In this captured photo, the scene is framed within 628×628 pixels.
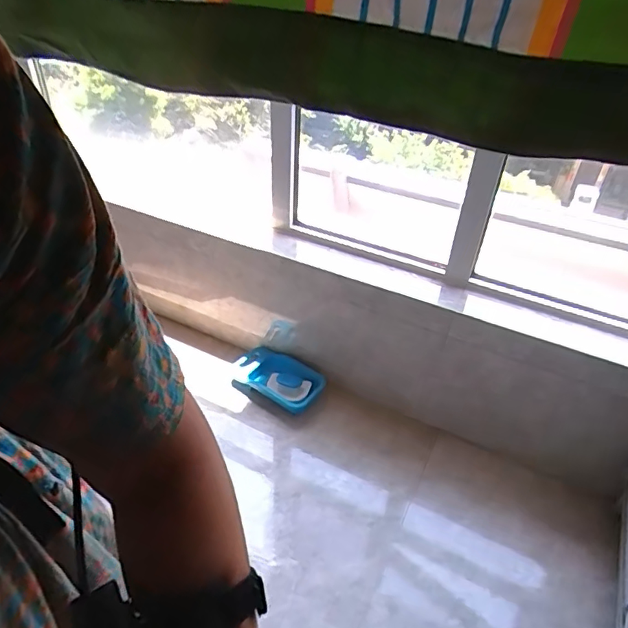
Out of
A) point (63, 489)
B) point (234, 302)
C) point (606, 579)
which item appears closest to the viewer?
point (63, 489)

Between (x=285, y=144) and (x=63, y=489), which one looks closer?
(x=63, y=489)

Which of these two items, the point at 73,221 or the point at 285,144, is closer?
the point at 73,221

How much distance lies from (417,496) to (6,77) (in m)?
1.460

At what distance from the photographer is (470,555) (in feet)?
4.278

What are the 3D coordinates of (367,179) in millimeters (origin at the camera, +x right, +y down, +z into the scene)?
(179, -452, 1662)

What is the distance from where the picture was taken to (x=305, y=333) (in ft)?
5.638

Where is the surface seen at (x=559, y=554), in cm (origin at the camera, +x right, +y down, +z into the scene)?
(63.3, 62.0, 127.8)

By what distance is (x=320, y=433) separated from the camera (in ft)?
5.124

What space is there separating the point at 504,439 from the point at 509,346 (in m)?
0.321

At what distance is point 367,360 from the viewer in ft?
5.267

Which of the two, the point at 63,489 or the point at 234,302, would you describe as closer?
the point at 63,489

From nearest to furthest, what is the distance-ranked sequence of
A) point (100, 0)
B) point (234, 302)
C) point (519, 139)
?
point (519, 139) < point (100, 0) < point (234, 302)

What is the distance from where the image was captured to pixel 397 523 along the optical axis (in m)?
1.365

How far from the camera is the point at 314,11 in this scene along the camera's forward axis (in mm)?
290

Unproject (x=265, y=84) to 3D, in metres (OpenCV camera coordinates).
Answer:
(-0.030, -0.142, 0.308)

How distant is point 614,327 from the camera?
4.357ft

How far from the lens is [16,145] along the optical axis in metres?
0.185

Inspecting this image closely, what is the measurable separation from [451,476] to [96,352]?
1.408 metres

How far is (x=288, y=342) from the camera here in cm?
178.2

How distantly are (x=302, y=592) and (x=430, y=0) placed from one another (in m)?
1.232

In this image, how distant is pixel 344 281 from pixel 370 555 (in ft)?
2.469

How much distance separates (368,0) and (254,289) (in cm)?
144.0
